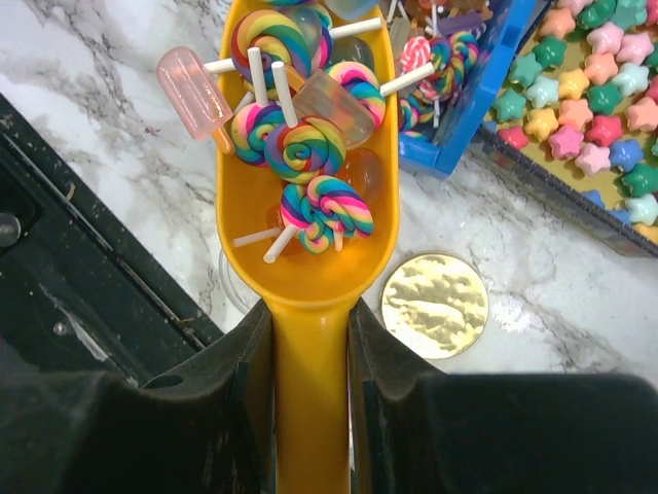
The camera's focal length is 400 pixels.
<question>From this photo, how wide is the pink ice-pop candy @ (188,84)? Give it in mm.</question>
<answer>Somewhere near 14 mm.</answer>
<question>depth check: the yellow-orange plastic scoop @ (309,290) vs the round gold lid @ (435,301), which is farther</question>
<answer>The round gold lid is deeper.</answer>
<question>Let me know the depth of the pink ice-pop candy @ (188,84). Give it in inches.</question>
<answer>4.8 in, roughly.</answer>
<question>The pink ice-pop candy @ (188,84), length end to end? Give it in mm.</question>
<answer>About 36 mm, I think.</answer>
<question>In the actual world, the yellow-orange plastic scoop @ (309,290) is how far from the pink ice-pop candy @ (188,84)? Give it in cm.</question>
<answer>Approximately 7.3 cm.</answer>
